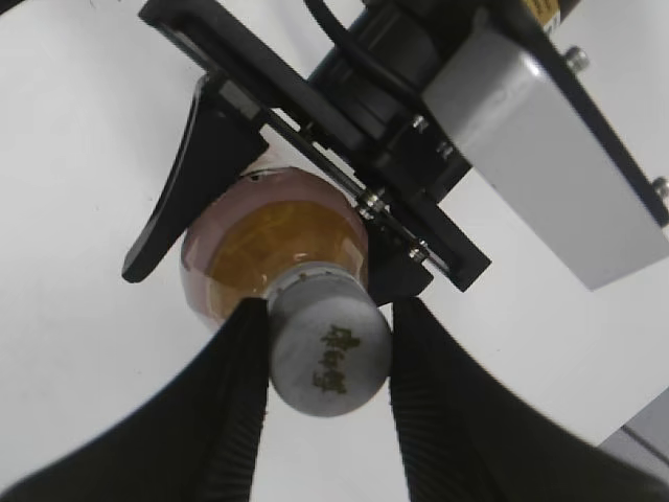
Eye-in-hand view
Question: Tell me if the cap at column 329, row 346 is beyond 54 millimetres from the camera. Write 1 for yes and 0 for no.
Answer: 1

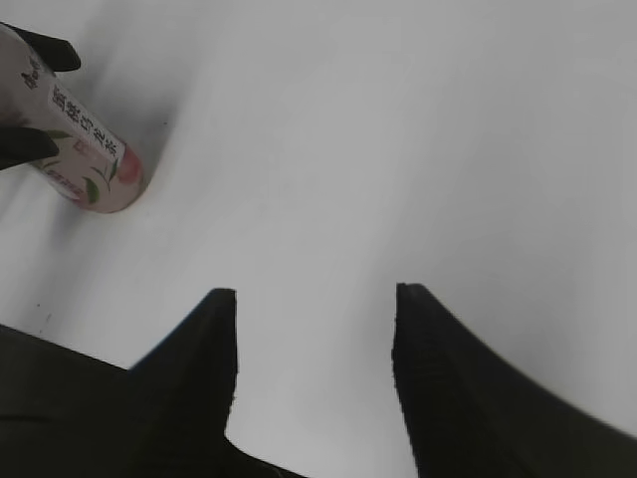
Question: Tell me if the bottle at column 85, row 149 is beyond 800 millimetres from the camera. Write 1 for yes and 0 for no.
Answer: 0

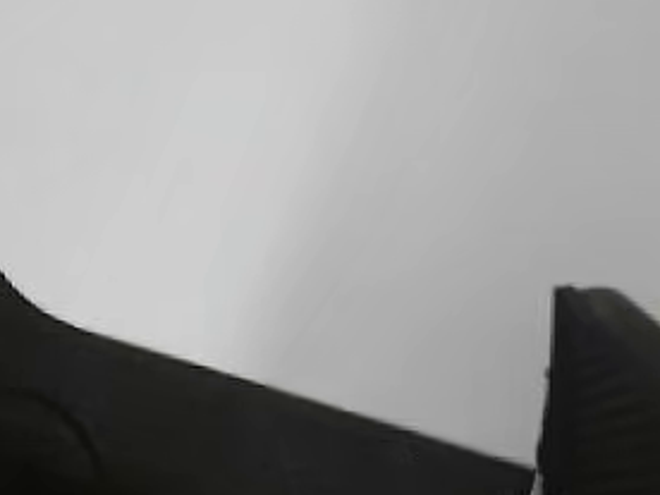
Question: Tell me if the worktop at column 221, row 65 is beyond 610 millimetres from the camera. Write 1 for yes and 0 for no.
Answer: 0

